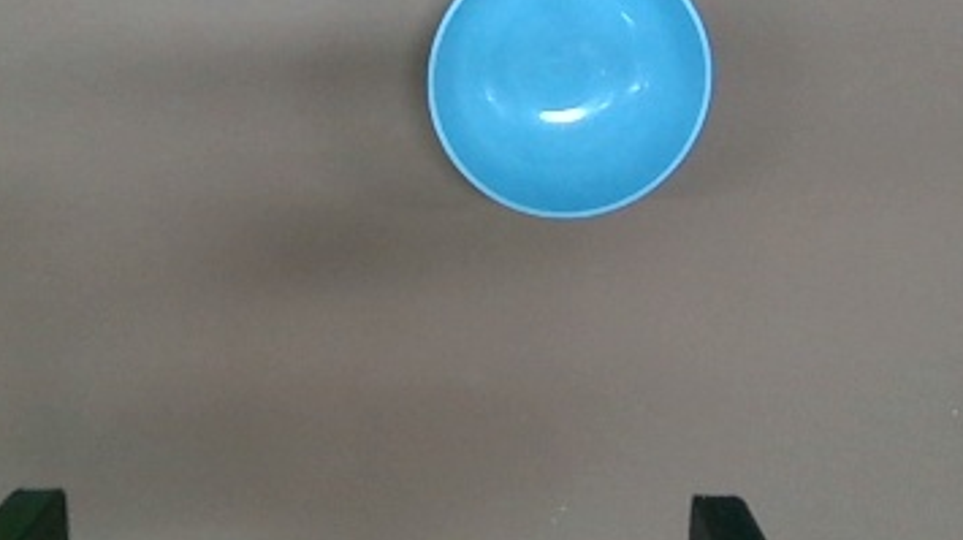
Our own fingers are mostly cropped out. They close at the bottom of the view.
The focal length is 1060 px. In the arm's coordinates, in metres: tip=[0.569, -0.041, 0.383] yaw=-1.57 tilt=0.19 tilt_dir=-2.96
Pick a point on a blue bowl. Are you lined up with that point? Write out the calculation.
Blue bowl: at (568, 80)
Where the gripper would land: (401, 33)
Error right in the picture ≈ 0.084 m
Error up in the picture ≈ -0.025 m
Picture right, in the arm's axes = (cos(yaw), sin(yaw)) = (cos(-1.57), sin(-1.57)) = (0.001, -1.000)
Picture up, in the arm's axes = (-sin(yaw), cos(yaw)) = (1.000, 0.001)
Move = error right · picture right + error up · picture up = 0.084 · (0.001, -1.000) + (-0.025) · (1.000, 0.001) = (-0.025, -0.084) m
New position = tip + move = (0.569, -0.041) + (-0.025, -0.084) = (0.544, -0.125) m
Distance to move = √((-0.025)² + (-0.084)²) = 0.088 m
Lined up (within 0.02 m)? 0.088 ≥ 0.02, so no
